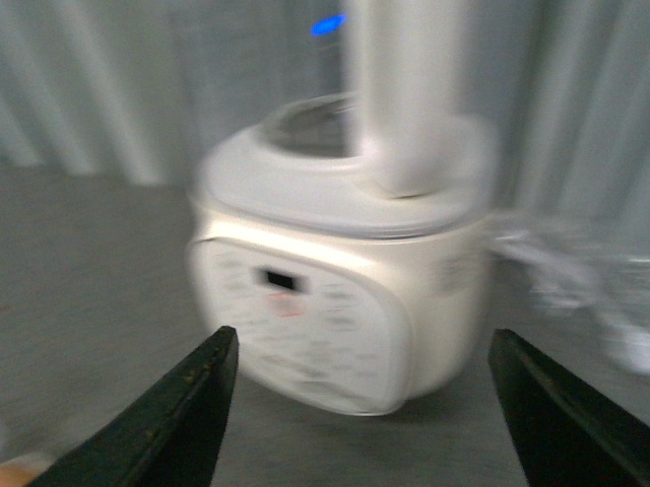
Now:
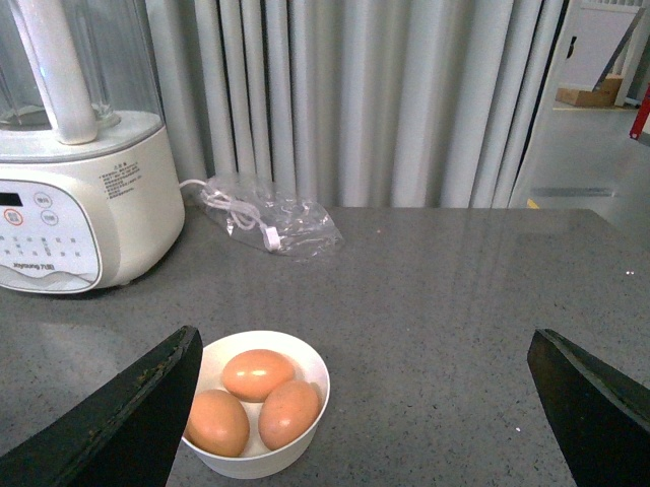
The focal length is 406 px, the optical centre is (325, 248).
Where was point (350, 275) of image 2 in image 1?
out of view
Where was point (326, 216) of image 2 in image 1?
out of view
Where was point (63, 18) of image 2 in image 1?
out of view
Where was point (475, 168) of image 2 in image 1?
out of view
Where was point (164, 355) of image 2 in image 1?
on the gripper
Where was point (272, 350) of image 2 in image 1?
out of view
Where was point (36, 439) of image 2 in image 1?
on the gripper
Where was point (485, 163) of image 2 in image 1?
out of view
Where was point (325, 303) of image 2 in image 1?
out of view
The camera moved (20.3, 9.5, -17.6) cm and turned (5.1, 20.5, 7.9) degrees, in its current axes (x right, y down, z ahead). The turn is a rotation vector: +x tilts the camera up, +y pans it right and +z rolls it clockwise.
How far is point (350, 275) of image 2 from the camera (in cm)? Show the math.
In image 1: out of view, so can't triangulate
Estimated depth ≈ 51.0 cm
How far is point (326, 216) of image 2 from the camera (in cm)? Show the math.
In image 1: out of view, so can't triangulate
Estimated depth ≈ 56.9 cm
